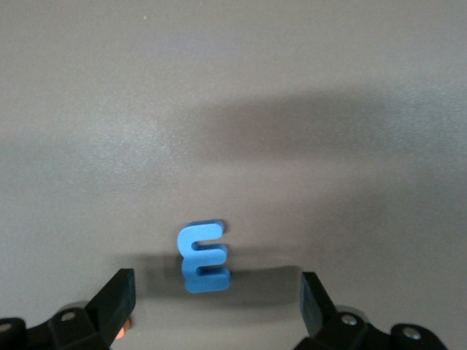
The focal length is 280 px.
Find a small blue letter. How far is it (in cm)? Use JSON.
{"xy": [201, 280], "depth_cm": 15.0}
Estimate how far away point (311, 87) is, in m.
0.139
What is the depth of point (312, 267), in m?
0.153
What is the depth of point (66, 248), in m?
0.159
